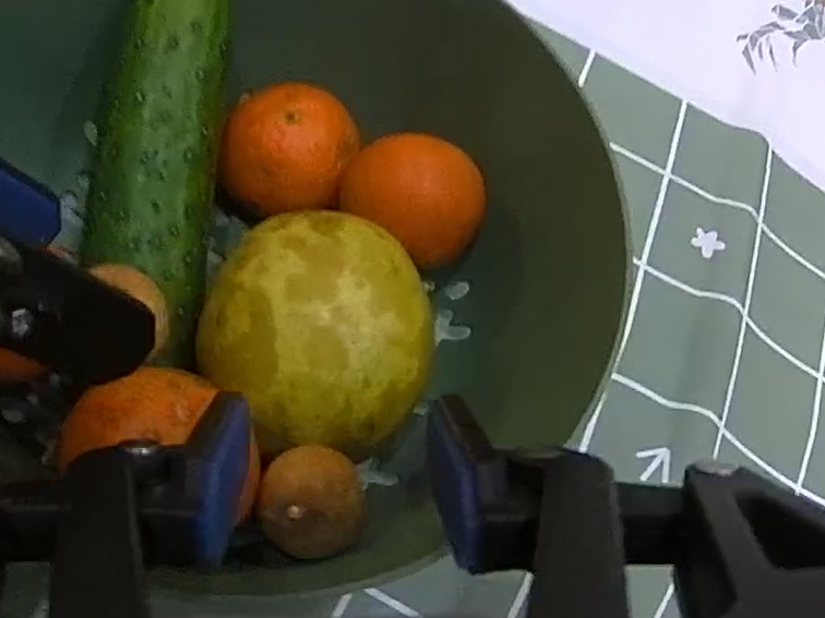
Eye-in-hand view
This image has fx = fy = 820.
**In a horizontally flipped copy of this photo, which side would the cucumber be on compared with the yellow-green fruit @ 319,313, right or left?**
Right.

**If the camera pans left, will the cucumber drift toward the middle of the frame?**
Yes.

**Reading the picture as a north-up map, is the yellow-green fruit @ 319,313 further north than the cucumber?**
No.

